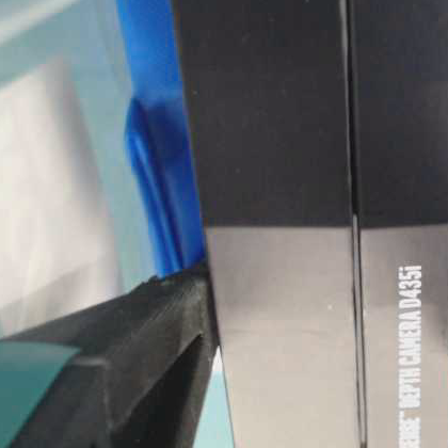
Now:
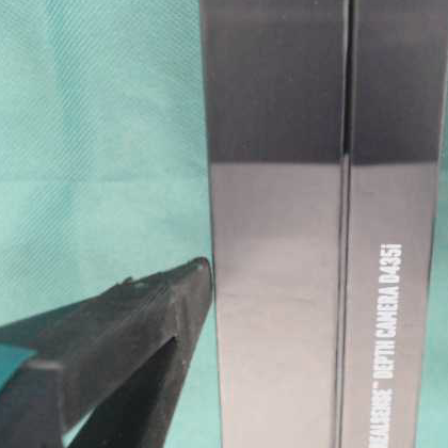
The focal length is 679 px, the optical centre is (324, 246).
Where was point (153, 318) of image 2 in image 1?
on the gripper
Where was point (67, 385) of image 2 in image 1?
on the gripper
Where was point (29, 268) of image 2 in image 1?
out of view
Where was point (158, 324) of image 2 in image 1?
on the gripper
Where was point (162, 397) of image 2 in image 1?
on the gripper
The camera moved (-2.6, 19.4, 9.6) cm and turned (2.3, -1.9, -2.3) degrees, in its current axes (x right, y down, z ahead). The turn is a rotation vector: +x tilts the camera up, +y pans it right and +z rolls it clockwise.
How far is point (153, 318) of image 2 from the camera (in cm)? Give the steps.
Match in image 1: it moves with the camera, so can't triangulate
Depth ≈ 12.8 cm
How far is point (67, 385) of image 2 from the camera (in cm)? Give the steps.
Match in image 1: it moves with the camera, so can't triangulate
Depth ≈ 9.5 cm
